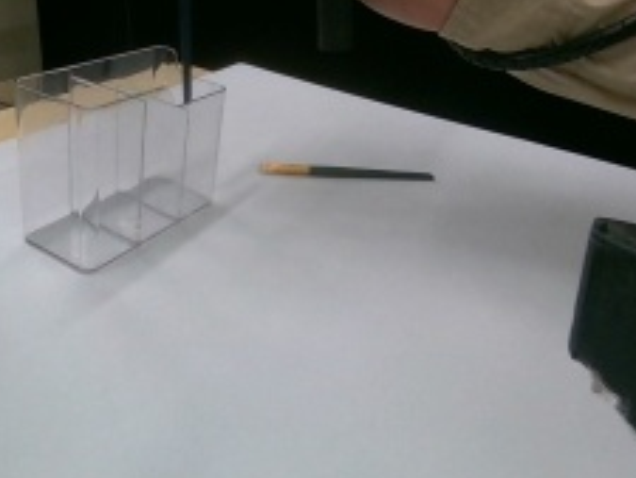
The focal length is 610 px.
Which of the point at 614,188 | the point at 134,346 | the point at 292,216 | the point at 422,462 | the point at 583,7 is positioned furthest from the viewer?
the point at 614,188

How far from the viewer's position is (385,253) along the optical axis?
0.42 m

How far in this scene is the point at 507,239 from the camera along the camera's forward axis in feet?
1.52

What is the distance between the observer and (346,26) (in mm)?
406

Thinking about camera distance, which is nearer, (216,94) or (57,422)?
(57,422)

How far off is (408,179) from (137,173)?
25.7cm

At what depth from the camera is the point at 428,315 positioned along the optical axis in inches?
14.40

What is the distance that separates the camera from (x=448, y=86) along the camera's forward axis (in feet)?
3.13

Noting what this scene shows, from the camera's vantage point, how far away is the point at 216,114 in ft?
1.27

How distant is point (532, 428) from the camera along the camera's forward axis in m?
0.30

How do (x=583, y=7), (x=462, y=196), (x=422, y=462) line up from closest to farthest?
(x=422, y=462) < (x=583, y=7) < (x=462, y=196)

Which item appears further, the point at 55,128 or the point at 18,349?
the point at 55,128

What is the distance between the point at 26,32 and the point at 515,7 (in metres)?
1.81

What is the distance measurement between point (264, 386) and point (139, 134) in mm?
149

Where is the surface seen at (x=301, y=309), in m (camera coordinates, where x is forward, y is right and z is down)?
(0.346, -0.011, 0.039)

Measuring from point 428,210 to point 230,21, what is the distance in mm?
842

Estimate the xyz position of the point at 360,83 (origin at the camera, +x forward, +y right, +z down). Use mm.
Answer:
(1041, 68, -262)

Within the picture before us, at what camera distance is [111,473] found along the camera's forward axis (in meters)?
0.23

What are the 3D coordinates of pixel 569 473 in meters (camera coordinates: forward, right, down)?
(0.285, 0.104, 0.098)

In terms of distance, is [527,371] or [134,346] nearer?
[134,346]

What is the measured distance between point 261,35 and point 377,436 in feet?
3.24

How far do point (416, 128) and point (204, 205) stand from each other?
291 millimetres

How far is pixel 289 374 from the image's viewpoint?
300mm
